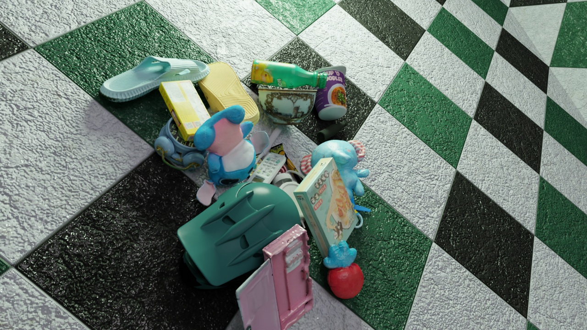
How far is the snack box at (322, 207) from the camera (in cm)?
99.1
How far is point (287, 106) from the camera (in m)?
1.077
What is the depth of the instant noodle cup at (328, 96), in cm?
123.9
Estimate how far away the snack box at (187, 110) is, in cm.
94.7
